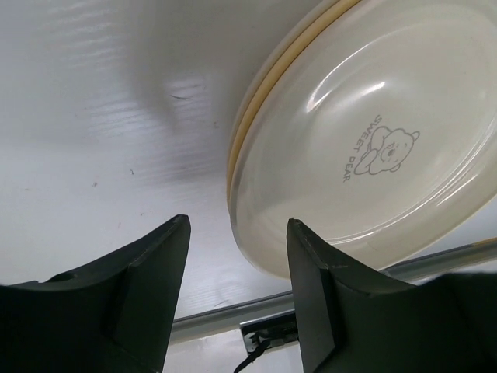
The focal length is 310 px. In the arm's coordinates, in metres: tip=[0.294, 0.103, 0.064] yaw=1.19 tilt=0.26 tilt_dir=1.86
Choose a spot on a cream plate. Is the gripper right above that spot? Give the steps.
Cream plate: at (370, 145)
Spot straight below the gripper: (229, 195)
Error right in the picture ≈ 0.086 m
Error up in the picture ≈ 0.012 m
Picture right, in the arm's axes = (cos(yaw), sin(yaw)) = (cos(1.19), sin(1.19)) = (0.372, 0.928)
Picture up, in the arm's axes = (-sin(yaw), cos(yaw)) = (-0.928, 0.372)
Move = error right × picture right + error up × picture up = 0.086 × (0.372, 0.928) + 0.012 × (-0.928, 0.372) = (0.021, 0.084) m
Goal = tip + move = (0.294, 0.103) + (0.021, 0.084) = (0.315, 0.187) m
Distance to move = √(0.021² + 0.084²) = 0.087 m
Lined up (within 0.02 m)? 0.087 ≥ 0.02, so no
